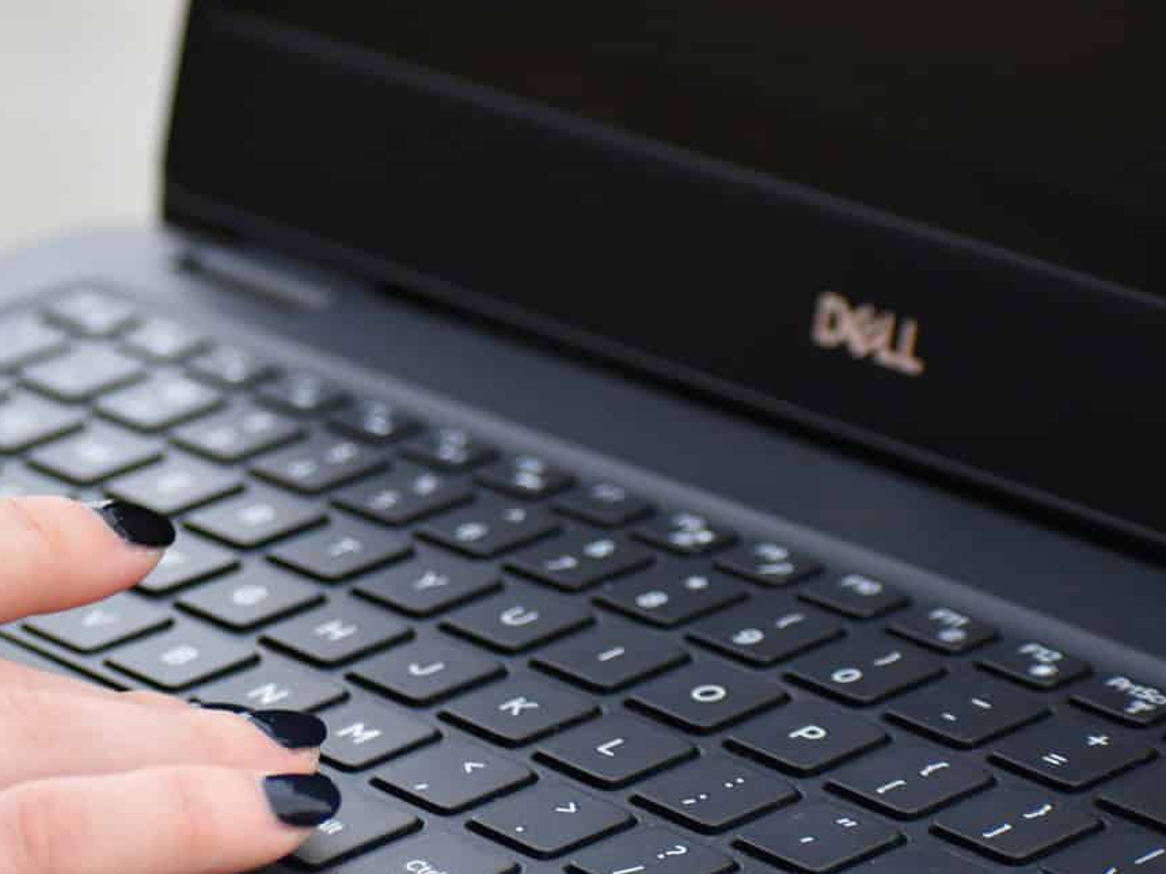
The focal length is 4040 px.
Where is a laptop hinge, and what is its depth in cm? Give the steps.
Pixel: (255, 280)
Edges: (178, 255), (331, 303)
Size in the image = sqrt((331 - 178)**2 + (303 - 255)**2) = 160 px
Physical size ~ 2.8 cm
Distance = focal length * physical size / size in the image = 4040 * 2.8 / 160 = 70.7 cm
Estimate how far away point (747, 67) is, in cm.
62.0
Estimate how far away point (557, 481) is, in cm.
62.0
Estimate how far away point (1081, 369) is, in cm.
57.9
